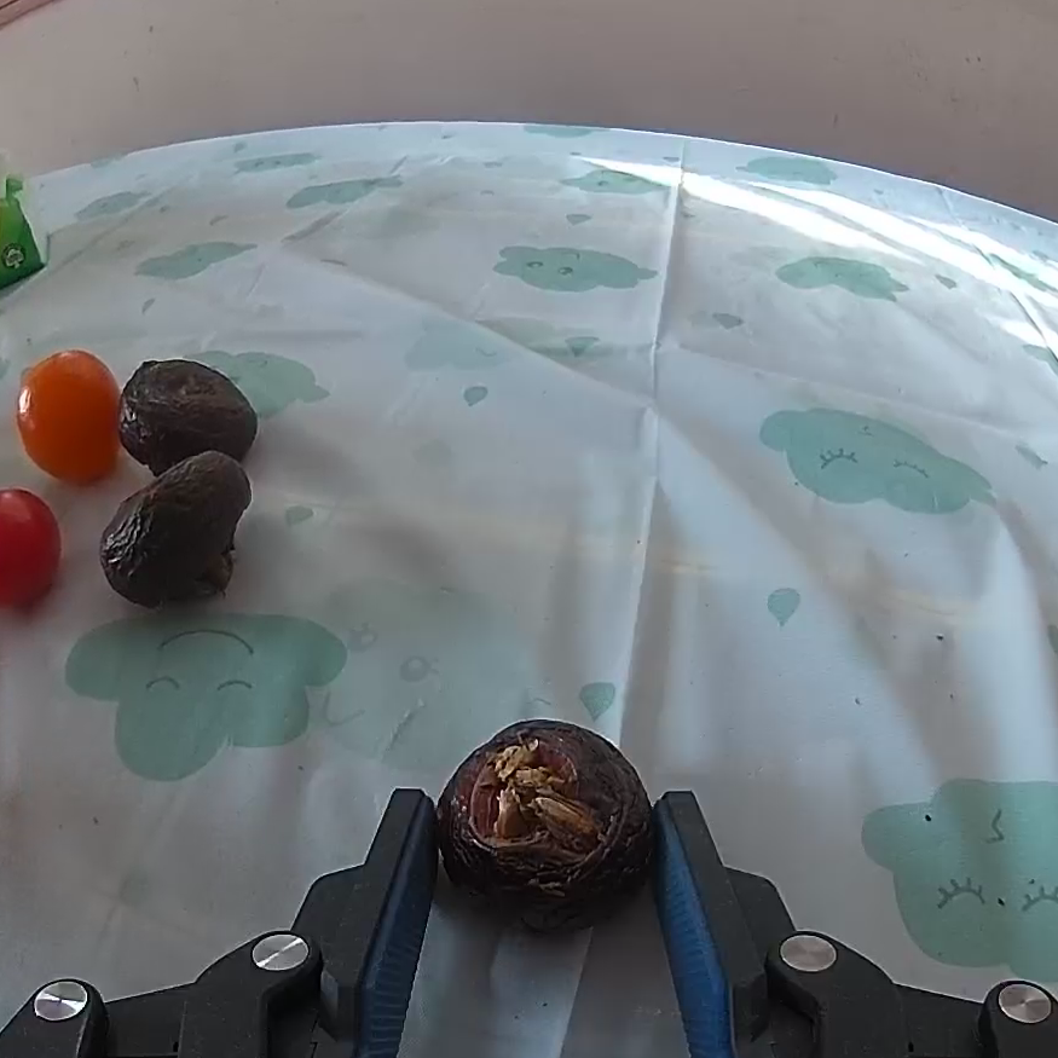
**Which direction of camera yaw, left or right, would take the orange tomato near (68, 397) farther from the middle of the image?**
right

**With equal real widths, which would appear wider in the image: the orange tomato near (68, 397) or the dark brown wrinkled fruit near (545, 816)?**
the dark brown wrinkled fruit

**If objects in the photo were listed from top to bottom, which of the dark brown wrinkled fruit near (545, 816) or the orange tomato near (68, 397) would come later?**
the dark brown wrinkled fruit

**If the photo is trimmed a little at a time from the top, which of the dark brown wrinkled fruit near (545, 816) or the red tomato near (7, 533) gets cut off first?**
the red tomato

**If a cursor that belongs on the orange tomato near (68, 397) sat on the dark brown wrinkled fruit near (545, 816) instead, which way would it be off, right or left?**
right

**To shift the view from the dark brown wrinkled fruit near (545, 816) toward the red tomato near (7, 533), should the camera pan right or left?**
left

